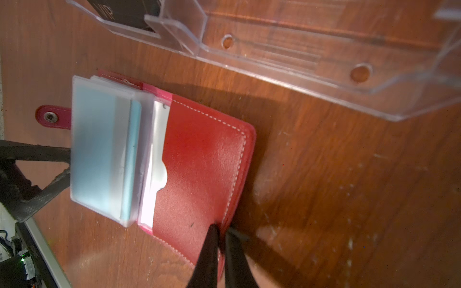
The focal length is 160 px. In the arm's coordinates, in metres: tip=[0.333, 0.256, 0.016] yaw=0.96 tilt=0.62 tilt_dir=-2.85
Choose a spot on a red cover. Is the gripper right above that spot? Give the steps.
Red cover: at (209, 147)
Going straight down, the gripper lands at: (224, 226)
Gap right in the picture ≈ -0.004 m
Gap up in the picture ≈ 0.047 m
Picture right, in the arm's axes = (cos(yaw), sin(yaw)) = (cos(0.96), sin(0.96)) = (0.574, 0.819)
Picture up, in the arm's axes = (-sin(yaw), cos(yaw)) = (-0.819, 0.574)
Move = gap right * picture right + gap up * picture up = -0.004 * (0.574, 0.819) + 0.047 * (-0.819, 0.574) = (-0.041, 0.024) m
Goal = tip + move = (0.333, 0.256) + (-0.041, 0.024) = (0.292, 0.280) m
Distance to move = sqrt((-0.041)^2 + 0.024^2) = 0.048 m
Lined up (within 0.02 m)? 0.048 >= 0.02, so no
